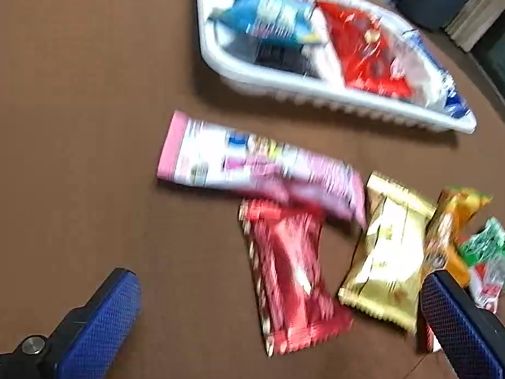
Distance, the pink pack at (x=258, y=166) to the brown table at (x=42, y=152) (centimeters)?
12.1 centimeters

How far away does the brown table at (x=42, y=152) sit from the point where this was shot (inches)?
5.9 inches

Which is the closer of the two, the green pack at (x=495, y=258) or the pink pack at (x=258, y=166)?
The pink pack

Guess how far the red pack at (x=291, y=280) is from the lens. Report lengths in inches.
6.2 inches

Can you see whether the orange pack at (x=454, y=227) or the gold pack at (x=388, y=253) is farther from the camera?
The orange pack

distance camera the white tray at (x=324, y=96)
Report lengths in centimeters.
23.6 centimeters

